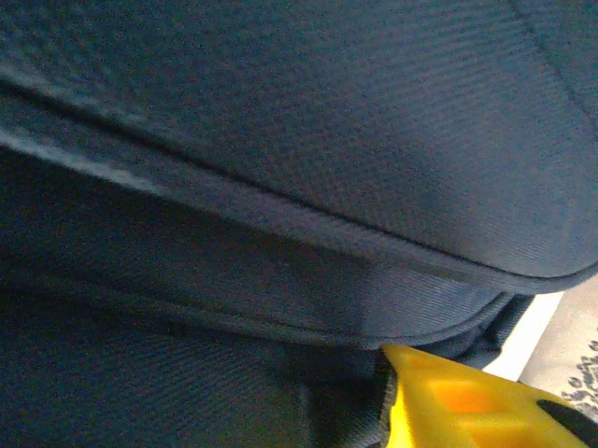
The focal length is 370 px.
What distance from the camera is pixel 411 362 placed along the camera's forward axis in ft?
0.258

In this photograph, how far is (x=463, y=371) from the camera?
7.5 centimetres

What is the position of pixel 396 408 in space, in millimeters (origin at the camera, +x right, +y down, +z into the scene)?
(22, 38, 76)

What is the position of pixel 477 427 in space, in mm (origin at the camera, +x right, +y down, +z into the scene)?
(29, 32, 57)

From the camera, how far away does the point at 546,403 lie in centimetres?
6.2

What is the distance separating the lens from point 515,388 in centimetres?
6.7

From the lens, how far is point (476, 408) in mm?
72

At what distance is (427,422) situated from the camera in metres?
0.061

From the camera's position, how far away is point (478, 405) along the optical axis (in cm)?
7.1

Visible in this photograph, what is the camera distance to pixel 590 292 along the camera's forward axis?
51.6cm

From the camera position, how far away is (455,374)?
7.3 cm
